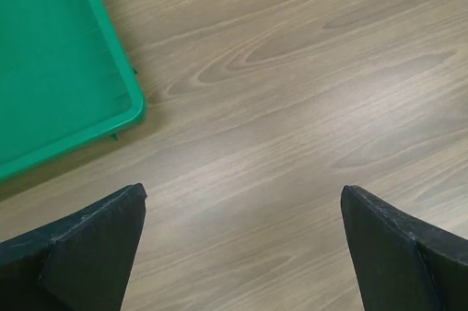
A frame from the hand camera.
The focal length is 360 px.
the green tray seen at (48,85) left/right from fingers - Left: 22.1 cm
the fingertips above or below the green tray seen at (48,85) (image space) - Below
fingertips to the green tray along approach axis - 22.1 cm
